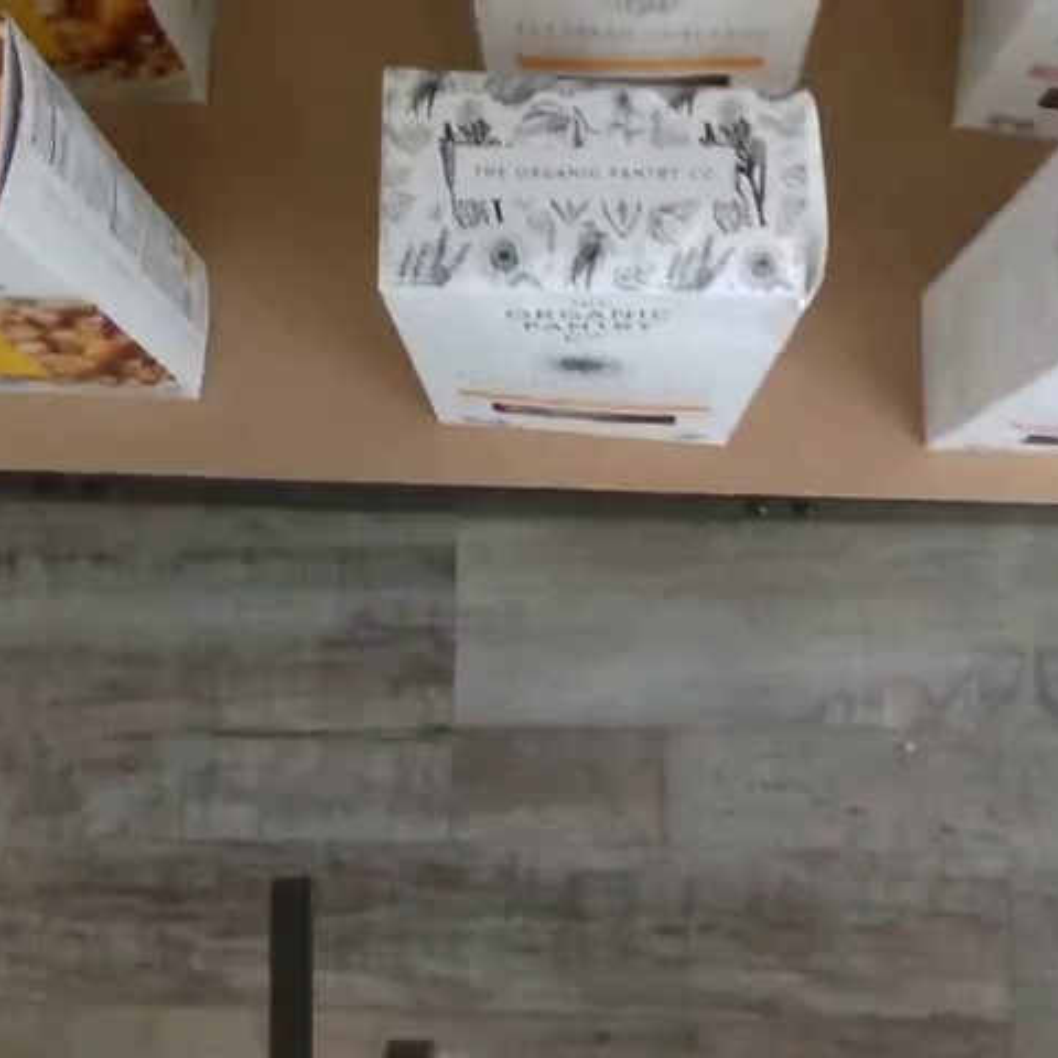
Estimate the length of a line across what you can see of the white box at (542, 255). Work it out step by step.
Real size ≈ 12.3 cm
Opposite edges: (379, 246), (822, 271)
Size in the image = √((822 - 379)² + (271 - 246)²) = 444 px
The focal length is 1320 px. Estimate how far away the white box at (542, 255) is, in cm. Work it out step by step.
Distance from the camera = focal length · real size / size in the image = 1320 · 12.3 / 444 = 36.6 cm
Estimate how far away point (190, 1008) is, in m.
0.595
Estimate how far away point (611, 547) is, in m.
0.616
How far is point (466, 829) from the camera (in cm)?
60.1
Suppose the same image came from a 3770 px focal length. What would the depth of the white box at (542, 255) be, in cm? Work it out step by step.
Distance from the camera = focal length · real size / size in the image = 3770 · 12.3 / 444 = 104.4 cm
